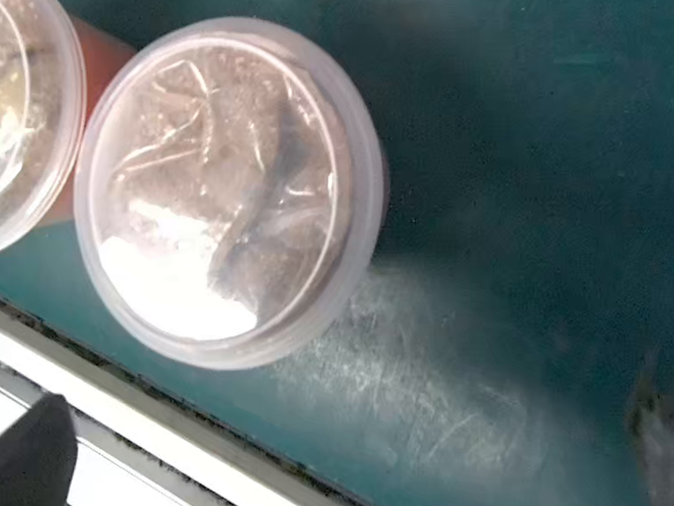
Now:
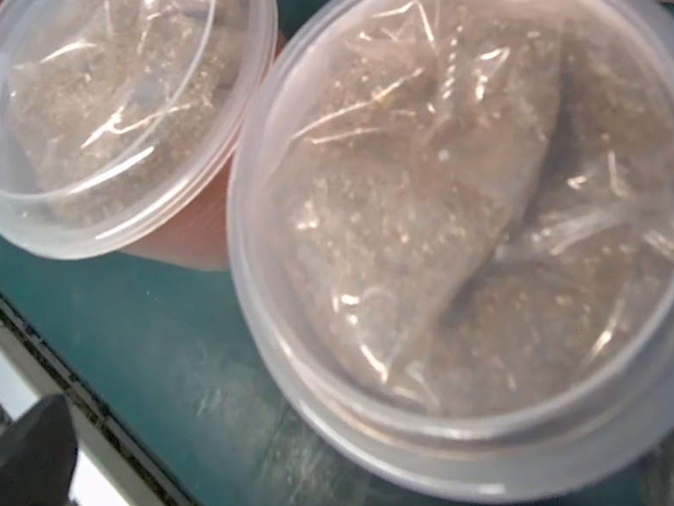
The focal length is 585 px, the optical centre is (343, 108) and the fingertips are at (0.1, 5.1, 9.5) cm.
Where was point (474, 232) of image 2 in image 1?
[226, 232]
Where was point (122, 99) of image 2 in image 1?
out of view
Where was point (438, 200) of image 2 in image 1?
[204, 207]
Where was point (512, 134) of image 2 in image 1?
[246, 164]
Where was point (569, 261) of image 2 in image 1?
[282, 234]
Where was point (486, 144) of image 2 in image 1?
[232, 172]
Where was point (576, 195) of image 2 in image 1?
[290, 196]
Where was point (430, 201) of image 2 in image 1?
[199, 207]
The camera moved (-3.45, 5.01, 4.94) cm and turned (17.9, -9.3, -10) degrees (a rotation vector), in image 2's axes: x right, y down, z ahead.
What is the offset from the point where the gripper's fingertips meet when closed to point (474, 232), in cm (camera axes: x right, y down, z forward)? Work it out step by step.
In image 1: (226, 232)
Lens distortion: small
Corrected for the turn = (226, 232) rotated by (-17.9, 9.3, 10) degrees = (276, 420)
Shift in x = 276 - 474 = -198 px
Pixels from centre = 276 - 343 = -67 px
Depth = (focal length * move right - pixels from centre * move ahead) / shift = (585 * (-3.45) - (-67) * 4.94) / (-198) = (-2018.25 - (-330.98)) / (-198) = -1687.27 / (-198) = 8.5 cm
Right of the camera = (x - centre x) * depth / focal length = (474 - 343) * 8.5 / 585 = 1.9 cm
Down from the camera = (y - centre y) * depth / focal length = (232 - 108) * 8.5 / 585 = 1.8 cm
Offset = (right, down, depth) - fingertips = (1.9, 1.8, 8.5) - (0.1, 5.1, 9.5) = (1.8, -3.3, -1.0) cm
Is that point where the fingertips would close? no
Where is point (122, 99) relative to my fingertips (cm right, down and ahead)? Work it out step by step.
In image 1: out of view, so can't triangulate
Estimated depth ≈ 13.4 cm
Right of the camera = (x - centre x) * depth / focal length = (122 - 343) * 13.4 / 585 = -5.1 cm
Down from the camera = (y - centre y) * depth / focal length = (99 - 108) * 13.4 / 585 = -0.2 cm
Offset = (right, down, depth) - fingertips = (-5.1, -0.2, 13.4) - (0.1, 5.1, 9.5) = (-5.2, -5.3, 3.9) cm
Is that point where the fingertips would close? no
